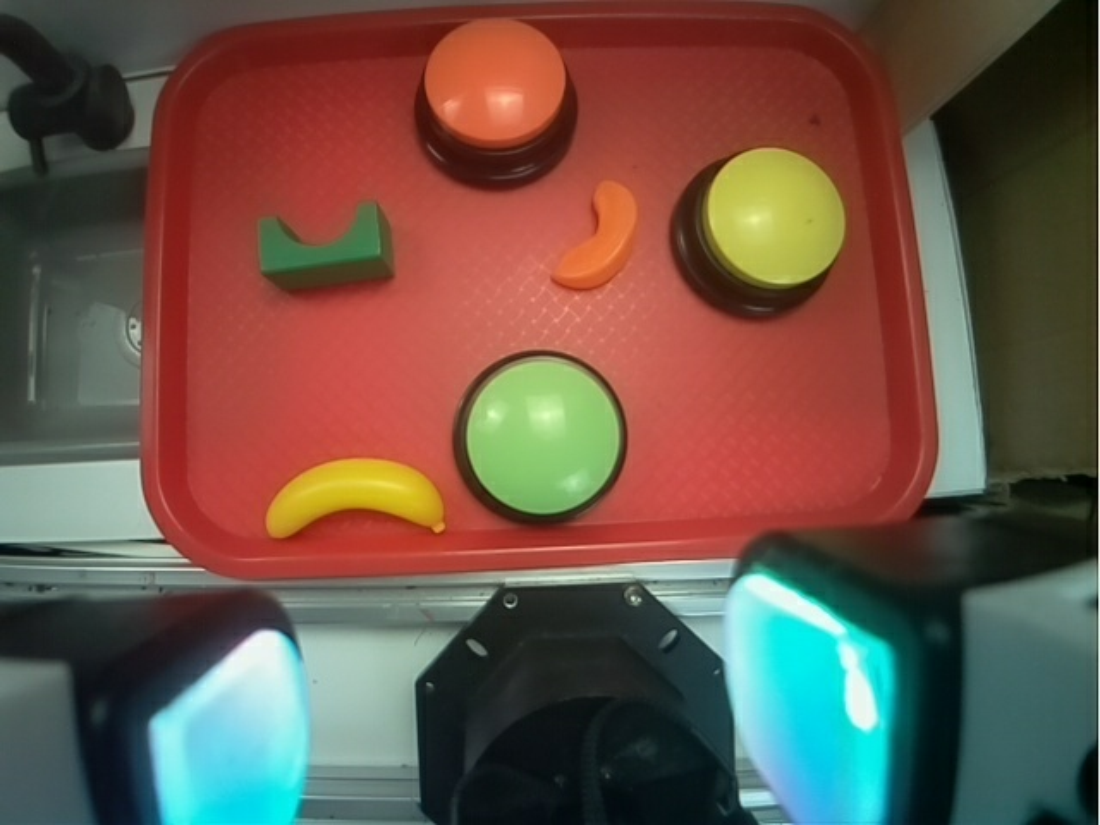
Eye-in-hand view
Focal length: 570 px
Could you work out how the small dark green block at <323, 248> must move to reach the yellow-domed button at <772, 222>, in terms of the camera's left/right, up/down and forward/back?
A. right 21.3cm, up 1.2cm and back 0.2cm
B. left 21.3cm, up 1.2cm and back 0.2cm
A. right 21.3cm, up 1.2cm and back 0.2cm
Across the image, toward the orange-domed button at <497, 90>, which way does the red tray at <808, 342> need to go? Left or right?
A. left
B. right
A. left
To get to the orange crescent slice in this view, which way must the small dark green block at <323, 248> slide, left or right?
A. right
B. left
A. right
